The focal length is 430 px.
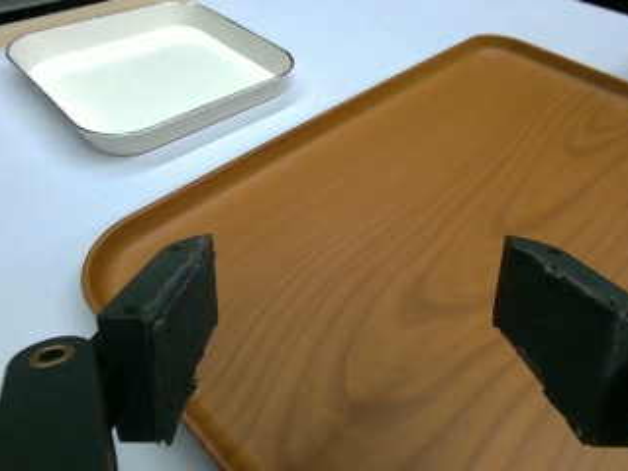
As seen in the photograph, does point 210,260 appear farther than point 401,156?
No

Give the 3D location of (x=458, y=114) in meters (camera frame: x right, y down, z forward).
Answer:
(0.102, -0.085, 0.298)

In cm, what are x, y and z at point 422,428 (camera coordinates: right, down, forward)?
(4.0, 7.1, 15.5)

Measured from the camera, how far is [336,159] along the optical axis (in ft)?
0.837

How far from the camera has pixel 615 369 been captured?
0.067 metres

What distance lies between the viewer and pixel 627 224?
233 mm

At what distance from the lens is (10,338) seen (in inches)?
6.84

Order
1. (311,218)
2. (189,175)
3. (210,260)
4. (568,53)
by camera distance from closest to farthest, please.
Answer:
(210,260)
(311,218)
(189,175)
(568,53)

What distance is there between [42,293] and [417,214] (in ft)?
0.603

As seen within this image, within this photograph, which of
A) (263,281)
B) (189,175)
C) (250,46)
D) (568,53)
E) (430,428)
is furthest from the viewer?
(568,53)

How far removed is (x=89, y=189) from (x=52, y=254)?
4.5 centimetres

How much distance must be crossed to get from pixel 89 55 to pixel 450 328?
12.64 inches

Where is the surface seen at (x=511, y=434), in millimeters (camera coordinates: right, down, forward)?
(72, 73, 154)

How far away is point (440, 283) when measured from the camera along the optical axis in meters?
0.199

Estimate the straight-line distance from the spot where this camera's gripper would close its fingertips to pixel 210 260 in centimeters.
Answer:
3.9

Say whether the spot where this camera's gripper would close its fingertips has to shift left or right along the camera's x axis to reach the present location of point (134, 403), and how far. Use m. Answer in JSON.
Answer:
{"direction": "left", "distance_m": 0.040}

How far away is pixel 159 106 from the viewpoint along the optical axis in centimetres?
28.7

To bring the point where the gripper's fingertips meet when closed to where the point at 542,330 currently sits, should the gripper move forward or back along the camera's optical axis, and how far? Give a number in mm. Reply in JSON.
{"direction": "back", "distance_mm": 32}

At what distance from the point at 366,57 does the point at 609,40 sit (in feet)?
0.872

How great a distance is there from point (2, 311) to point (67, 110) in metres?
0.150

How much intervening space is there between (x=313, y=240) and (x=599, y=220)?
0.161 metres

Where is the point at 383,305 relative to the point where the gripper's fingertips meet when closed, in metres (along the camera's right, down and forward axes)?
(0.020, 0.023, 0.076)

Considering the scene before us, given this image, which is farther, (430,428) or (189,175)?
(189,175)

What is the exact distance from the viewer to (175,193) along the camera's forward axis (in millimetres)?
211

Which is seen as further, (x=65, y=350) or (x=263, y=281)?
(x=263, y=281)

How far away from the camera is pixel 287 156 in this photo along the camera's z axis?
0.826 ft

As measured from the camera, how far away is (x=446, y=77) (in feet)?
1.091
